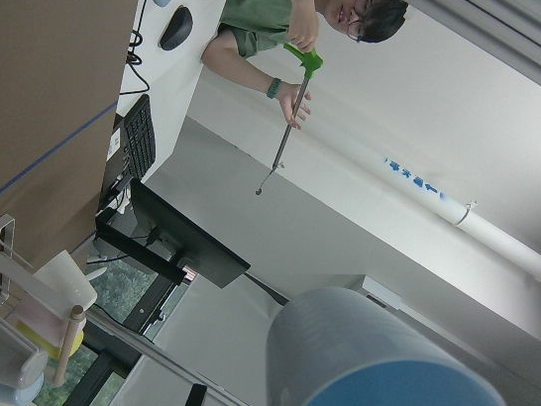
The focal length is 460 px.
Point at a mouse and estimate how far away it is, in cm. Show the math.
Location: (181, 23)
Opposite edges: (167, 50), (188, 10)
Apparent size = sqrt((188 - 167)^2 + (50 - 10)^2) = 45 px
Actual size: about 10.2 cm
Distance = focal length * actual size / apparent size = 460 * 10.2 / 45 = 104.3 cm
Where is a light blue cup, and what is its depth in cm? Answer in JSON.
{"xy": [351, 369], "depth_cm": 17.4}
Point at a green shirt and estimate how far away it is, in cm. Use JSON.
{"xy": [256, 11], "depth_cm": 138.4}
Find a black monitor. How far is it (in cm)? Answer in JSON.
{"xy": [194, 249], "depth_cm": 111.4}
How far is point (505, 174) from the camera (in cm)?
260.1
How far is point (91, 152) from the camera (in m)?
0.79
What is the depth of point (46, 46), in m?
0.50
